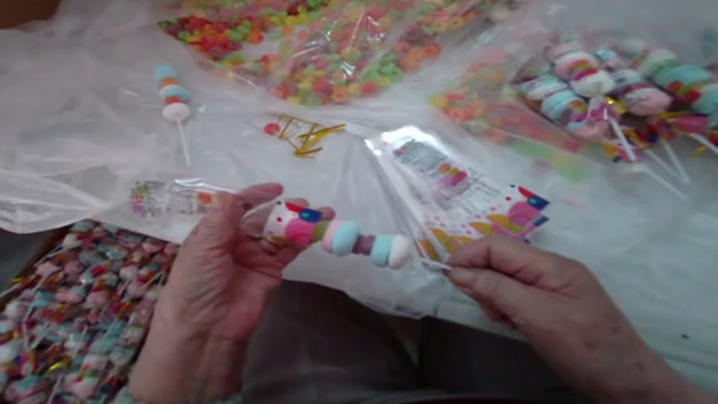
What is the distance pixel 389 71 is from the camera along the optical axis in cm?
42.7

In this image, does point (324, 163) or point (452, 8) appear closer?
point (324, 163)

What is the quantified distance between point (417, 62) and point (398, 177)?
0.609ft

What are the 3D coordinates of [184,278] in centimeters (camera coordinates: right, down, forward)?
(-10.6, 6.0, 25.5)

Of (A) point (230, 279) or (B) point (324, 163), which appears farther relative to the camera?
(B) point (324, 163)

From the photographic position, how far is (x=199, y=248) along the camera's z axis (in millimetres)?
260

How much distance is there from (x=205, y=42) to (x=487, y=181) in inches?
15.32

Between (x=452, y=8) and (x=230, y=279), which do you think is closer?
(x=230, y=279)

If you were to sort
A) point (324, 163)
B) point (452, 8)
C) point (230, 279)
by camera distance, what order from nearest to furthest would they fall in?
point (230, 279), point (324, 163), point (452, 8)

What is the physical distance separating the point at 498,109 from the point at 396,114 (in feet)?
0.306

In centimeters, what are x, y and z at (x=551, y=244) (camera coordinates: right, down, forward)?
(14.1, 3.7, 34.5)

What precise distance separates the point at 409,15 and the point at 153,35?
0.311m

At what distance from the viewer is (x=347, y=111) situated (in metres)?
0.413

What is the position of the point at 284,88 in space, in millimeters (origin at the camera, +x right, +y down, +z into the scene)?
(-79, -162, 416)

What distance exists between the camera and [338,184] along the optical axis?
0.359 meters

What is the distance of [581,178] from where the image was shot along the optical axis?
14.52 inches

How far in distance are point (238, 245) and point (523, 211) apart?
8.78 inches

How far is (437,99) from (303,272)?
252 millimetres

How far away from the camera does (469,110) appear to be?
15.53 inches

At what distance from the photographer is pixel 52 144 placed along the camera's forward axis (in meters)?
0.342

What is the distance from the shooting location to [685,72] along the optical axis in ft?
1.128

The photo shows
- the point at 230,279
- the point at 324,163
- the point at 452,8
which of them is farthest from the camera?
the point at 452,8

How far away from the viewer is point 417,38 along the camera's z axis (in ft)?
1.433
